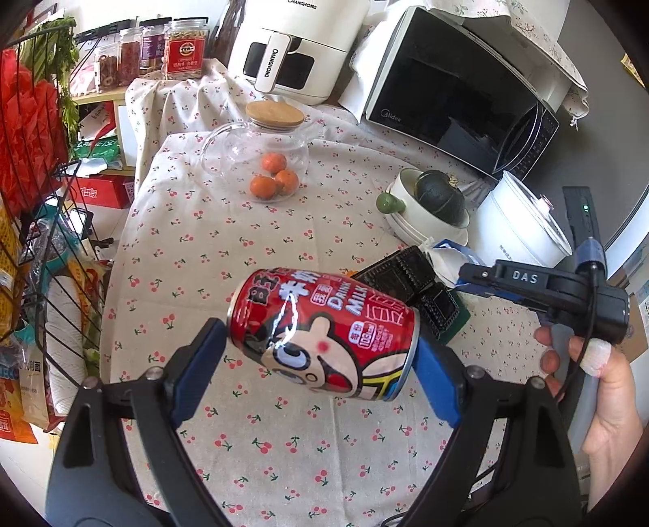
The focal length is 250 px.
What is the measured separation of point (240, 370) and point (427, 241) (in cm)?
29.7

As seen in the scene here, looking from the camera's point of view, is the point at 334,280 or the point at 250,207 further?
the point at 250,207

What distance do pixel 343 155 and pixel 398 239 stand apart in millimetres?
199

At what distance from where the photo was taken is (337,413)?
8.33 inches

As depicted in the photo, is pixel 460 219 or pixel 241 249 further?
pixel 460 219

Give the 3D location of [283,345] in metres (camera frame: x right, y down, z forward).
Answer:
(-0.012, 0.036, 0.094)

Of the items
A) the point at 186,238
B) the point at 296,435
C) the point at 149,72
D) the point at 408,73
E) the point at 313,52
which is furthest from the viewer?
the point at 149,72

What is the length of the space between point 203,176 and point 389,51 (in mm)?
364

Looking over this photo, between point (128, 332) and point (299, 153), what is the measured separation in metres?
0.353

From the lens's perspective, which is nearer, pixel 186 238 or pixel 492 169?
pixel 186 238

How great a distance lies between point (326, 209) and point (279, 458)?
0.343 m

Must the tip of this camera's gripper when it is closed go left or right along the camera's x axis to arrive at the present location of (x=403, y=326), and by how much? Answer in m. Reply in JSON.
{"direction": "right", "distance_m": 0.037}

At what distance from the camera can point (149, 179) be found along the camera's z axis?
0.323 m

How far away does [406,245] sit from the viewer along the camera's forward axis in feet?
1.281

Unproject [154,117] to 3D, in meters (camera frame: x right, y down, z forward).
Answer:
(-0.326, -0.281, 0.375)

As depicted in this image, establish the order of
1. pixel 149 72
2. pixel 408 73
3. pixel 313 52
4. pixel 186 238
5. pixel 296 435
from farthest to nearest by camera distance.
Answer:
pixel 149 72 → pixel 313 52 → pixel 408 73 → pixel 186 238 → pixel 296 435

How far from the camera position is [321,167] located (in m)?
0.458

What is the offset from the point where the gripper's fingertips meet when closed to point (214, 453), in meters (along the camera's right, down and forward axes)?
(-0.087, 0.140, 0.024)

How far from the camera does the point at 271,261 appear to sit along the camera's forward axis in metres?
0.301

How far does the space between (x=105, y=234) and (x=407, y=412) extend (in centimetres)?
84.8

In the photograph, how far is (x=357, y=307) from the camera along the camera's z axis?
9.8cm

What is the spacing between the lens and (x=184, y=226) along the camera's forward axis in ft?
0.953

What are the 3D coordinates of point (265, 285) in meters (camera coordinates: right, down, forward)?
(-0.021, 0.013, 0.107)

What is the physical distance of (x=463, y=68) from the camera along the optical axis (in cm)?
28.1

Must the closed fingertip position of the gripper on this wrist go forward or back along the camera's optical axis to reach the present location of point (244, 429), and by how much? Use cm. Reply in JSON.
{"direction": "forward", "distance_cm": 4.8}

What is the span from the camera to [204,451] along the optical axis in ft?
0.500

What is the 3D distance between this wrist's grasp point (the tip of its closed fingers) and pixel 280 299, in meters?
0.036
